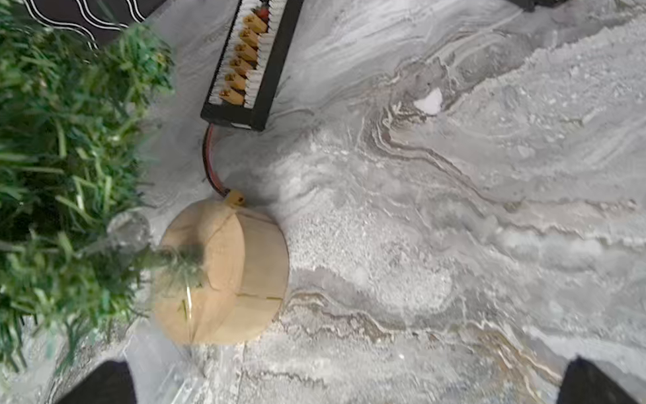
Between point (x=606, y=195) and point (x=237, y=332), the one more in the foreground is point (x=606, y=195).
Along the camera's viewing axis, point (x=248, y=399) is 34.9cm out.
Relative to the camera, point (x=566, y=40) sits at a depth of 27.3cm.
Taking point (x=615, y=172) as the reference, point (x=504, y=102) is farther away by 4.3cm.
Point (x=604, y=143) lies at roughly 25.1cm from the camera.
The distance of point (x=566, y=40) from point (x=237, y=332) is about 29.4cm.
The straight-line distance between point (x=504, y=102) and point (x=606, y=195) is 8.3cm.
